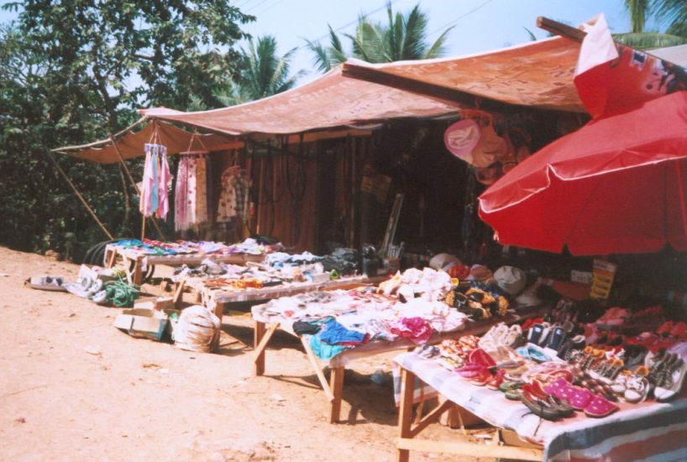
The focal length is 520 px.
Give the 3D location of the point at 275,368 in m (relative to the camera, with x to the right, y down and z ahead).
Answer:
(-0.69, 1.39, 5.23)

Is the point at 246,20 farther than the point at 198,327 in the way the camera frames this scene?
Yes

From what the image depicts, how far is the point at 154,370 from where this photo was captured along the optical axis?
483cm

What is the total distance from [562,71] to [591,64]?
94cm

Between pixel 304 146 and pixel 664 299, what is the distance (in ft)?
20.6

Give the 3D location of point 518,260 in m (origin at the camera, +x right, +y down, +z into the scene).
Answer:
(1.99, 0.34, 5.85)

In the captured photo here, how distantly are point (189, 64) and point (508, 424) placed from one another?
11065 mm

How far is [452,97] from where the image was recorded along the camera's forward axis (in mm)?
4656

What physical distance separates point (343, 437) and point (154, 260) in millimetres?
4962

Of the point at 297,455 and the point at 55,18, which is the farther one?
the point at 55,18

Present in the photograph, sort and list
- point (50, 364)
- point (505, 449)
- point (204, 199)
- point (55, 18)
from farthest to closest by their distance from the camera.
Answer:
point (55, 18)
point (204, 199)
point (50, 364)
point (505, 449)

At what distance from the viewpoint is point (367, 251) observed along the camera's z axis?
272 inches

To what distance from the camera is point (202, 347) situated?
18.4 feet

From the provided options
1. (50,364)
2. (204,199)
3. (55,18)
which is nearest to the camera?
(50,364)

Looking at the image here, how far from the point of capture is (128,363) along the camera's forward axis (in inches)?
194

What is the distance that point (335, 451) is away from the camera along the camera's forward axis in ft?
11.6

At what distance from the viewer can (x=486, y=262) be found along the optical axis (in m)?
6.16

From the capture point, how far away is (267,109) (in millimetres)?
6188

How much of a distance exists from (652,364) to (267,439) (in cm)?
249

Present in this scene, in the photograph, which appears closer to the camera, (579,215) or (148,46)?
(579,215)

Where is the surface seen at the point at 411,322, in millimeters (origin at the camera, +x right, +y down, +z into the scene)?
(565, 752, 4258)

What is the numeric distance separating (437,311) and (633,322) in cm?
152

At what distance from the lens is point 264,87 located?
22078 millimetres
